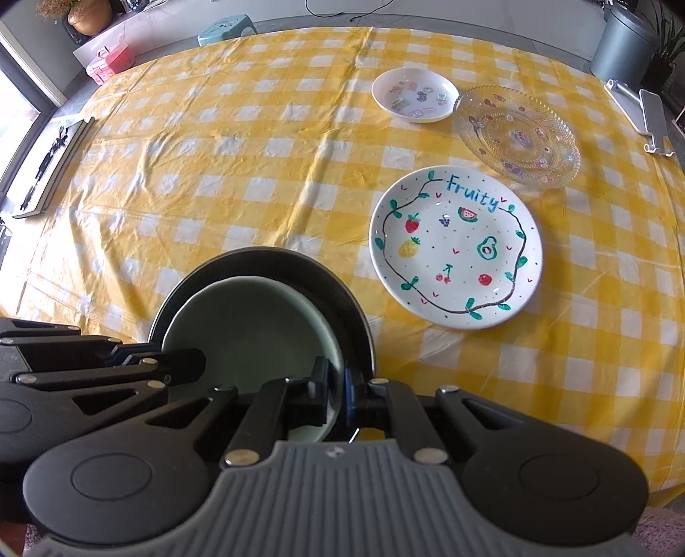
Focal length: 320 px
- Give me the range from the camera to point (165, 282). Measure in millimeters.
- 284 mm
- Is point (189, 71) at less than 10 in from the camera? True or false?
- False
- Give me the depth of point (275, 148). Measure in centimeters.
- 31.6 cm
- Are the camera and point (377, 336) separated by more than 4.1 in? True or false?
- True
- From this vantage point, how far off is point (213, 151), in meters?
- 0.330 m
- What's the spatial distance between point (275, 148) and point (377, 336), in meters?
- 0.222 m
